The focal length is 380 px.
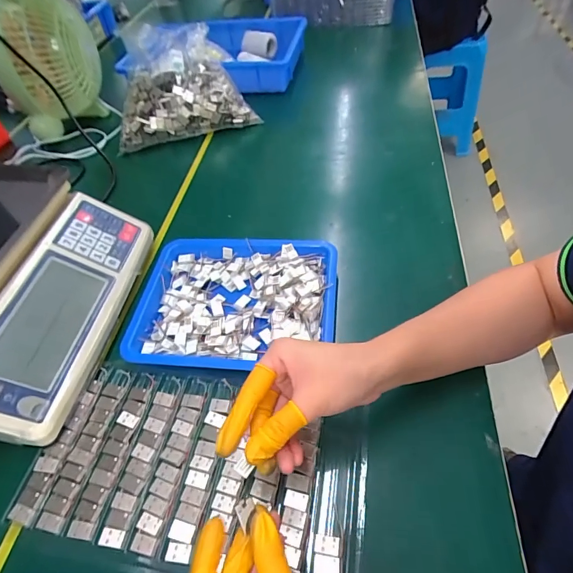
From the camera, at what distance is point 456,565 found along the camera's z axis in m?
0.304

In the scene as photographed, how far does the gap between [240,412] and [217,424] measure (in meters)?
0.096

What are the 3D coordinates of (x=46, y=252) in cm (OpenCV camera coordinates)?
(-25.9, -3.7, 40.5)

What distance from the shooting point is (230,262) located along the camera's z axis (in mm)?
467

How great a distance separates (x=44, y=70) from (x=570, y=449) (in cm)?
87.5

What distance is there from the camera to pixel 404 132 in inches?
23.91

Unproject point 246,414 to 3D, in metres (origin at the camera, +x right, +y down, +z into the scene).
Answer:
(-0.028, 0.089, 0.262)

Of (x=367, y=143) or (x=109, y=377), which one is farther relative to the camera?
(x=367, y=143)

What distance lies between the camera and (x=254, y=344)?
0.390 metres

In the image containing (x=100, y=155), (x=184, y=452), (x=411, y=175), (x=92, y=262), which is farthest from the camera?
(x=100, y=155)

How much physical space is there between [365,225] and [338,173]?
11.2cm

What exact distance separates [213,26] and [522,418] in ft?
4.194

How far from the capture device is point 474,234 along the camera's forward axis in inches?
67.15

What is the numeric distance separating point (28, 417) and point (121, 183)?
0.460 meters

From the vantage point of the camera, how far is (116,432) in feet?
1.139

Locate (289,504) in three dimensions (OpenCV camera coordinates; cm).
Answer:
(0.2, 17.3, 29.8)

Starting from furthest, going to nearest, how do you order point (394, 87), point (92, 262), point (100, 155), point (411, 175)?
point (394, 87) > point (100, 155) > point (411, 175) > point (92, 262)

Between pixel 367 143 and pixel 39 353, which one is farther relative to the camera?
pixel 367 143

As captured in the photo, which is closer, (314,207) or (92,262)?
(92,262)

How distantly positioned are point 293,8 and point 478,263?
4.315 feet

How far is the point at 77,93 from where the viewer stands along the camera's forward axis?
0.696 m

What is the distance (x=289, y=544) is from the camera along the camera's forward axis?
0.282m

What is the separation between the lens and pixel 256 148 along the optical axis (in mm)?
671
